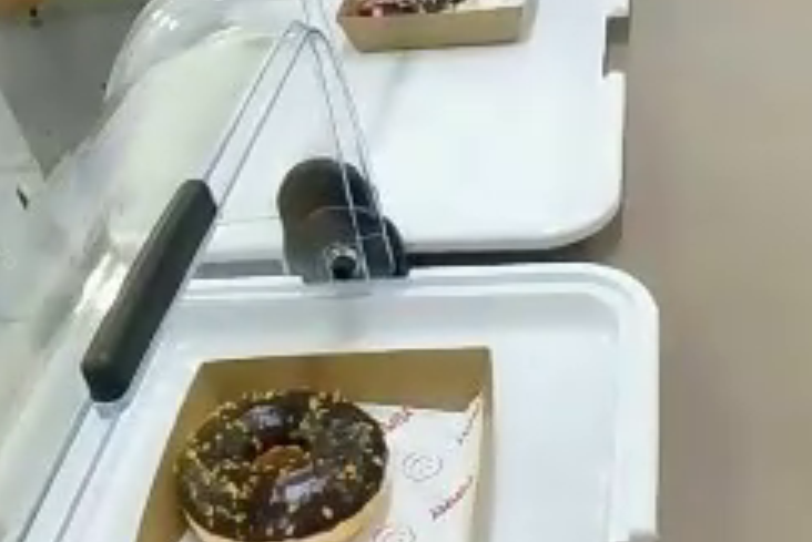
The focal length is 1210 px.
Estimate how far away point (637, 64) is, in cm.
81.7
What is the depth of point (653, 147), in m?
0.728
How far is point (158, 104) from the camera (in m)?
0.505
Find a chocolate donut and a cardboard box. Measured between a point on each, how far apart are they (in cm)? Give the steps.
Chocolate donut: at (281, 477), depth ≈ 50.6 cm
Cardboard box: at (437, 380), depth ≈ 56.3 cm
Difference across the image ≈ 7.8 cm
Depth difference = 56.3 - 50.6 = 5.7 cm
Straight-line distance = √(difference across the image² + depth difference²) = √(7.8² + 5.7²) = 9.7 cm
